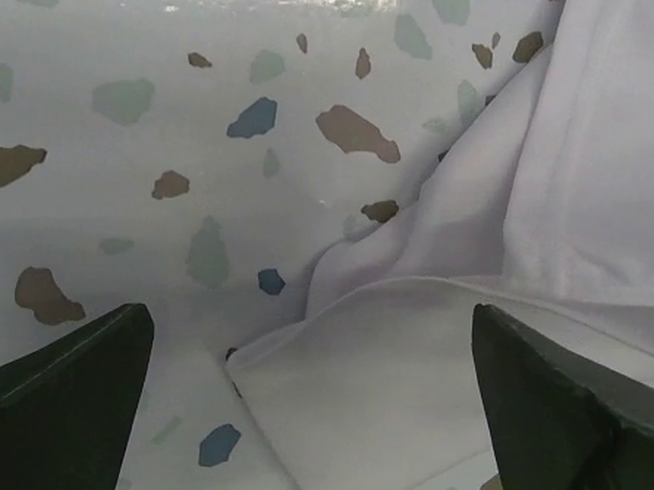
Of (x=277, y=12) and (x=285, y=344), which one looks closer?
(x=277, y=12)

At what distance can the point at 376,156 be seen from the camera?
0.179 metres

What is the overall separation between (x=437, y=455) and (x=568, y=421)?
0.429 ft

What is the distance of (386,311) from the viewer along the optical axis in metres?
0.178

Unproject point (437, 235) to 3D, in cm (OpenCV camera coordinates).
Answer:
(3.5, -0.3, 18.1)

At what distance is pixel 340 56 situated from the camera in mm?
164

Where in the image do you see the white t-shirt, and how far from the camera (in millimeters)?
[390, 379], 191 millimeters

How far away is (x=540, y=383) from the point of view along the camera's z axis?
10.0 centimetres

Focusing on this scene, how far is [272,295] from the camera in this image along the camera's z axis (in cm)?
17.8

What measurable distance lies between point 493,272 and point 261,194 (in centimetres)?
8.1

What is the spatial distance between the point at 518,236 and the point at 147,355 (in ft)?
0.387

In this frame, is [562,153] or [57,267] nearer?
[57,267]

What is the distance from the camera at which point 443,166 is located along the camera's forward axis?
182 mm

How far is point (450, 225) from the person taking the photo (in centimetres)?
18.1

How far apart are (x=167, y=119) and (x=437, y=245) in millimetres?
90

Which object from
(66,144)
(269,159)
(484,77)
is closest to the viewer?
(66,144)

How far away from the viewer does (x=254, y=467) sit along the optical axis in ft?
0.638

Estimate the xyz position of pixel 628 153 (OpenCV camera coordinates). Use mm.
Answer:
(108, -33, 199)
